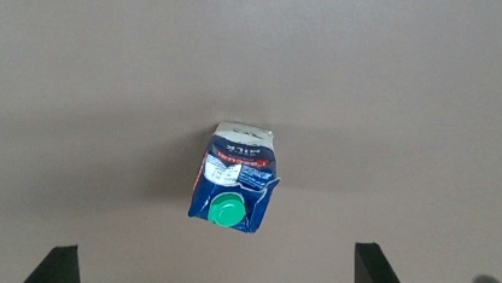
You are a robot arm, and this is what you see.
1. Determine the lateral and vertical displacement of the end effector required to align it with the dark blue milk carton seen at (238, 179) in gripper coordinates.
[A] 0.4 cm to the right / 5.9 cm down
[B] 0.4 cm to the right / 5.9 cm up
[A]
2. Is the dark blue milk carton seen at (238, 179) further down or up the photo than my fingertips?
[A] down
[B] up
[B]
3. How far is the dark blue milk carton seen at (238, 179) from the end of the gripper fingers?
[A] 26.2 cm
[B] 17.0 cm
[A]
